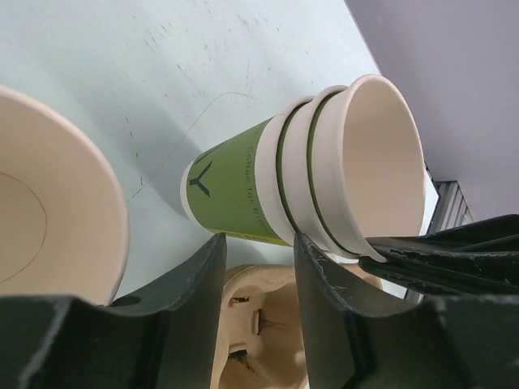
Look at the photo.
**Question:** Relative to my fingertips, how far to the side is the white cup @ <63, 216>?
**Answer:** Looks like 94 millimeters to the left.

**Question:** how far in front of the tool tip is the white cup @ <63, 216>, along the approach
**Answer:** Around 8 millimeters to go.

